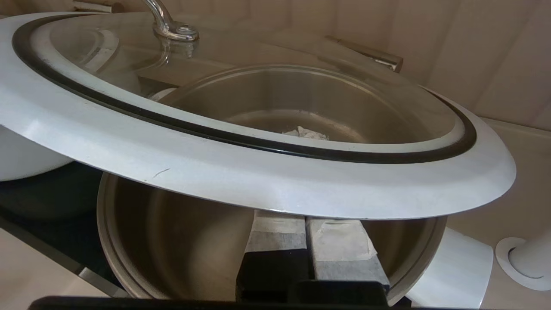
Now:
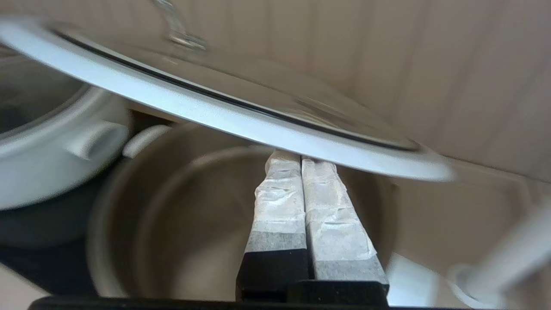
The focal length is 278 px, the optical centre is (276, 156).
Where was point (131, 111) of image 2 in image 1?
[139, 78]
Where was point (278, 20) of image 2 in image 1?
out of view
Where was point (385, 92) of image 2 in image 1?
[421, 46]
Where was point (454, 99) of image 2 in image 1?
[506, 51]
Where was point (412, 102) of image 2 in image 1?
[453, 57]
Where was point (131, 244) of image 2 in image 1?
[144, 215]
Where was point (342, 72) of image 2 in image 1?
[371, 24]
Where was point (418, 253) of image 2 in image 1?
[459, 226]
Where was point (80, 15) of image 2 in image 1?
out of view
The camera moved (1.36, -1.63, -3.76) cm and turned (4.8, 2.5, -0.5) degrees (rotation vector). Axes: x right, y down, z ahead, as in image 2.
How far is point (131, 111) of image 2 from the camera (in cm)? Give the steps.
In image 1: (139, 78)
Lens distortion: small
Without the rotation = (139, 78) rotated by (-4.8, -2.5, 0.5) degrees = (127, 100)
Disparity in y = 100 − 111 = -11 px
Pixels from centre = 100 − 156 = -56 px
Depth = (focal length × move down − pixels from centre × move ahead) ÷ disparity = (278 × (-1.63) − (-56) × (-3.76)) ÷ (-11) = (-453.14 − 210.56) ÷ (-11) = -663.7 ÷ (-11) = 60.3 cm
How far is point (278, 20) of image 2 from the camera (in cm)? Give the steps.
In image 1: out of view, so can't triangulate
Estimated depth ≈ 44.6 cm
